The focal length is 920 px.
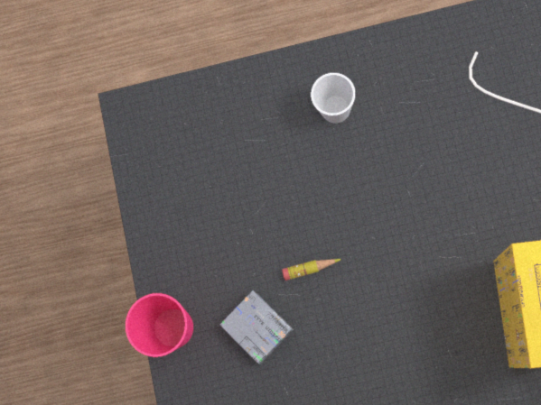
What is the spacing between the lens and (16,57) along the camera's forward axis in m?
2.42

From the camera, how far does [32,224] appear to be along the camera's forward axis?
91.90 inches

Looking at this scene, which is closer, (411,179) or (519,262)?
(519,262)

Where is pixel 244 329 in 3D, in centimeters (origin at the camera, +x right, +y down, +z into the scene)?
(-4.0, 19.4, 139.8)

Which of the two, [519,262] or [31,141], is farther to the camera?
[31,141]

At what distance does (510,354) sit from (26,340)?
4.429 ft

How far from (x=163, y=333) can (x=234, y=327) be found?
0.12 m

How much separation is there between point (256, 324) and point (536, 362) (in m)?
0.43

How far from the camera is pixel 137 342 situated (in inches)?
53.15

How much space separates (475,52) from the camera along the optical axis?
4.779 feet

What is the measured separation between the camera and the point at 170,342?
143.4 centimetres

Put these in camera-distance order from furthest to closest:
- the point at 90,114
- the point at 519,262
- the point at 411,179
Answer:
the point at 90,114, the point at 411,179, the point at 519,262

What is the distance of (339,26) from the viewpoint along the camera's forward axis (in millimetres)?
2329

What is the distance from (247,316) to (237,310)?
0.69 inches

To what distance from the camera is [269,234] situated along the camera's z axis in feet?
4.75

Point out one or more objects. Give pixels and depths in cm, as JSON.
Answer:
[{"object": "marker", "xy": [306, 268], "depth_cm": 141.4}, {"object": "cup", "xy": [333, 96], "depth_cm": 147.1}, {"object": "box", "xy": [532, 306], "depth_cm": 118.6}]

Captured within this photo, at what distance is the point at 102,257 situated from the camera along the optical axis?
7.538ft

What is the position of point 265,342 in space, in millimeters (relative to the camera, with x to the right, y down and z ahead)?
(-8, 212, 1391)
